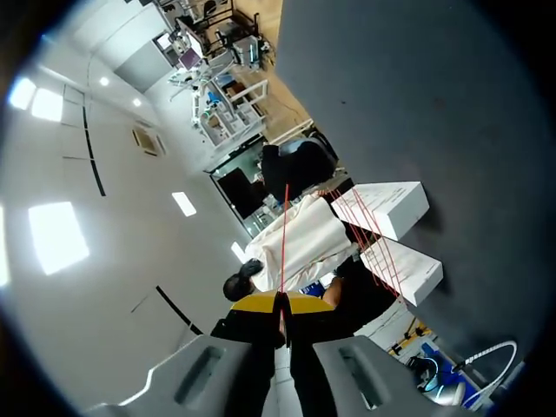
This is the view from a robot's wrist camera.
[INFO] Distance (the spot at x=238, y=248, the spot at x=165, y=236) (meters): 2.71
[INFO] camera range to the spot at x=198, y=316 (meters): 1.90
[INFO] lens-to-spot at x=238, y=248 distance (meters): 4.88
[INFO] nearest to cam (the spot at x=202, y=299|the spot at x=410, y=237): spot at x=410, y=237
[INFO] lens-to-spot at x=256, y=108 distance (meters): 4.02
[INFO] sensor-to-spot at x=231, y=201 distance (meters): 2.24
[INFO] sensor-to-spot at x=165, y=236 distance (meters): 2.29
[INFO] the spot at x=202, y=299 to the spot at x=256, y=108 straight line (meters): 4.27
